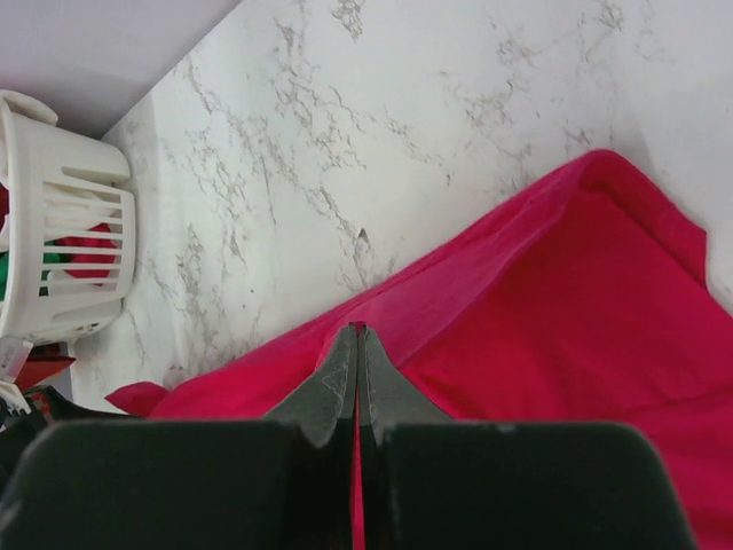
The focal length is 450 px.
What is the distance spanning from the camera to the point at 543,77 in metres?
0.316

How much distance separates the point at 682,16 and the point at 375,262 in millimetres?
269

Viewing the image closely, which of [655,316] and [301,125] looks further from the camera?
[301,125]

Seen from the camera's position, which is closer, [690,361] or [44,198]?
[690,361]

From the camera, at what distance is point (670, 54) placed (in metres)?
0.271

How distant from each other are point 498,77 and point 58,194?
21.17 inches

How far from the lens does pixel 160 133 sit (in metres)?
0.620

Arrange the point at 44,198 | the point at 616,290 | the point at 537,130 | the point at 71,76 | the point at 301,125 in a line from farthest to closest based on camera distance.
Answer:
the point at 71,76, the point at 44,198, the point at 301,125, the point at 537,130, the point at 616,290

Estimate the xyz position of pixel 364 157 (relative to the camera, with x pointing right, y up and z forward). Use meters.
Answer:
(0.000, 0.108, 0.409)

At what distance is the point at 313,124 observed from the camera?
0.447 meters

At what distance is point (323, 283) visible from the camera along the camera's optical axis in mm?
439

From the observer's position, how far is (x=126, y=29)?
529 millimetres

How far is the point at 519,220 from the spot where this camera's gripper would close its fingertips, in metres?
0.200

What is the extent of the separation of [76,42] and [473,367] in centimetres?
58.8

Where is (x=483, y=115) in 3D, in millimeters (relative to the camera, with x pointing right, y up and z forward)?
(92, 123, 342)

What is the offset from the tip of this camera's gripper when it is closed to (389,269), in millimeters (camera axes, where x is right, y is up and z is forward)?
(24, 26, 243)

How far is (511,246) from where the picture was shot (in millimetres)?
309

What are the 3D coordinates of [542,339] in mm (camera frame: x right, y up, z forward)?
(122, -43, 305)

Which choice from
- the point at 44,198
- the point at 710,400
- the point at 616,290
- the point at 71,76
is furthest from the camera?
the point at 71,76

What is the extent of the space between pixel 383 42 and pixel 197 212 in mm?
310

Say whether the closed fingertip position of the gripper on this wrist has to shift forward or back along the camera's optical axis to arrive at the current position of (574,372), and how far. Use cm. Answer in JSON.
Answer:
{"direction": "forward", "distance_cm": 14.3}

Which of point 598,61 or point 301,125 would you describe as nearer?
point 598,61

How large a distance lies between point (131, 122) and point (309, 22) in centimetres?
37.1

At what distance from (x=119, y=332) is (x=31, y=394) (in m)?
0.277

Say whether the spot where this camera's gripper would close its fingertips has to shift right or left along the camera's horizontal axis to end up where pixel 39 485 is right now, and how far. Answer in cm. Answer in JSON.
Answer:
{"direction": "left", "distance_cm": 2.1}

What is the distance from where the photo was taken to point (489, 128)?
0.339m

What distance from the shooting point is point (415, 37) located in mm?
378
